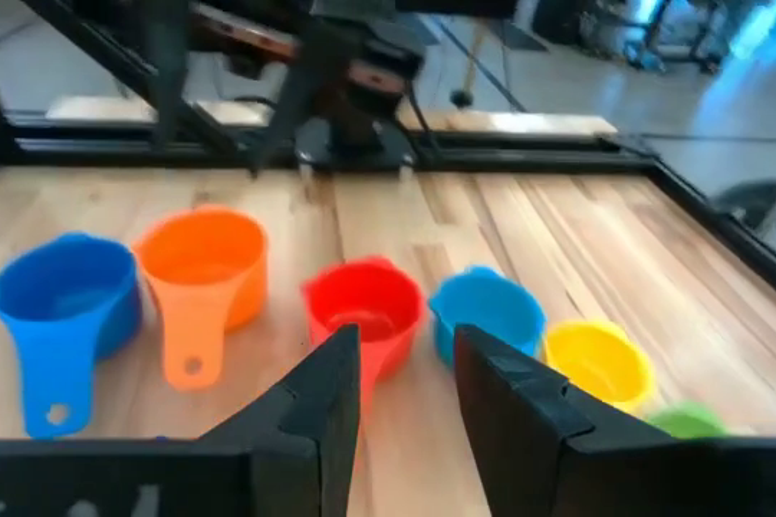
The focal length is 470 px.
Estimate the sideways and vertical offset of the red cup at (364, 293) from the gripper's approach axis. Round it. Left: 0.02 m, down: 0.08 m
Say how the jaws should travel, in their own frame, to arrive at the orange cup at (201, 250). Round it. Left: 0.14 m, down: 0.06 m, forward: 0.23 m
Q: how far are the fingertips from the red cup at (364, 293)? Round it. 0.22 m
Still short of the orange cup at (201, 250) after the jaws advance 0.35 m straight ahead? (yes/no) No
